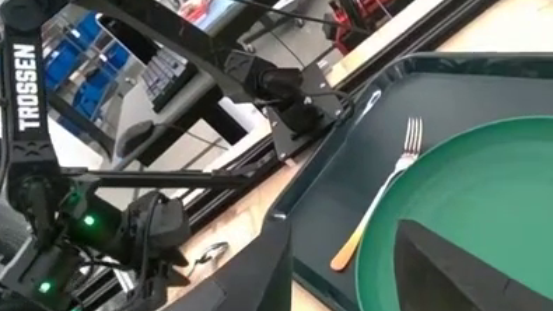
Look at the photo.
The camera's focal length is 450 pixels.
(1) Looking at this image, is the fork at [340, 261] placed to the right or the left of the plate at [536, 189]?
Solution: Left
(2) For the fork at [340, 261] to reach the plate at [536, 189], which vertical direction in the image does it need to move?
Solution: Up
